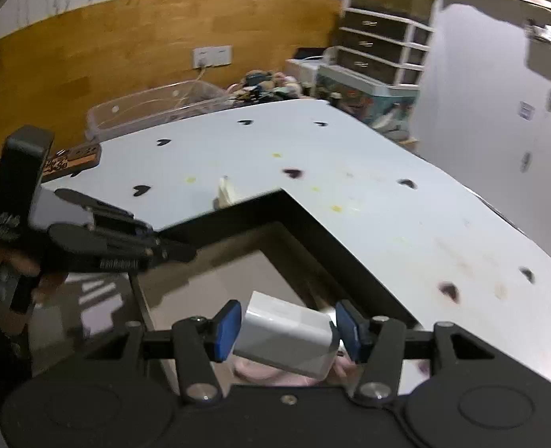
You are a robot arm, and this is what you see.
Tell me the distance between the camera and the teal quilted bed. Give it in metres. The camera can't see the teal quilted bed from here.
